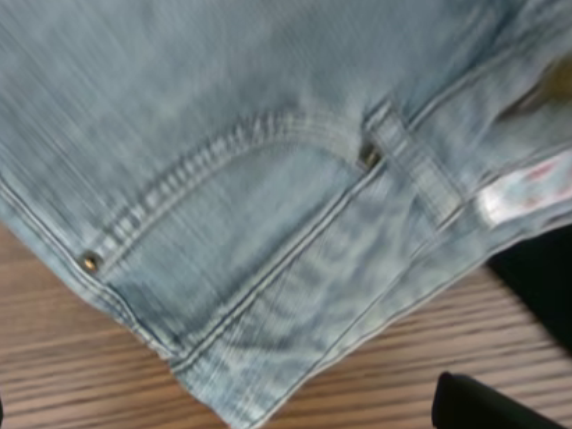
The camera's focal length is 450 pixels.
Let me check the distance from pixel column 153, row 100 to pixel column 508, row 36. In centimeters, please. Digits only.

13.3

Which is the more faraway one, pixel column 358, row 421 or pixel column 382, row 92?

pixel column 358, row 421

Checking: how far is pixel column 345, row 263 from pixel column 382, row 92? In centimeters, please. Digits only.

6.7

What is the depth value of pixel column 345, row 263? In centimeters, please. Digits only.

18.7

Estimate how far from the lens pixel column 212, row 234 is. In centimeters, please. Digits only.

17.9

